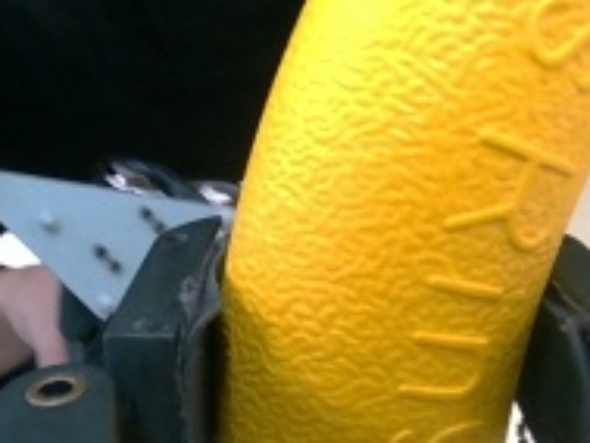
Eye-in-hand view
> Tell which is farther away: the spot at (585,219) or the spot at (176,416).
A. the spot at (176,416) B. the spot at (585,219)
B
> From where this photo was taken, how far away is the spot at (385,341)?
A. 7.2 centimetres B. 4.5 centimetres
A
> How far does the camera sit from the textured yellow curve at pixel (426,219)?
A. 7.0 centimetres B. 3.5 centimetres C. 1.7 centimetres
A
